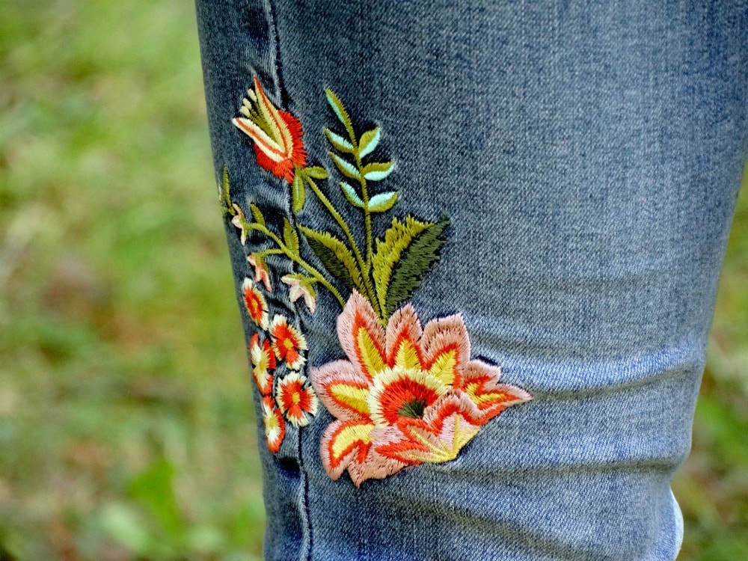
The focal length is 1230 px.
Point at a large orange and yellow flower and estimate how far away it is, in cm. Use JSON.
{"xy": [404, 392], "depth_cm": 42.3}
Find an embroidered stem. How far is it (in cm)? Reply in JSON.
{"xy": [348, 235], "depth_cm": 41.1}
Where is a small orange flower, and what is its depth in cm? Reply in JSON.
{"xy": [272, 134], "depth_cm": 41.2}
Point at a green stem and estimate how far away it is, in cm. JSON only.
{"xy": [366, 226], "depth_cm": 40.6}
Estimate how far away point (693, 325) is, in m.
0.43
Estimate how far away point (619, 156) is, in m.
0.39
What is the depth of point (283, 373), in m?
0.44
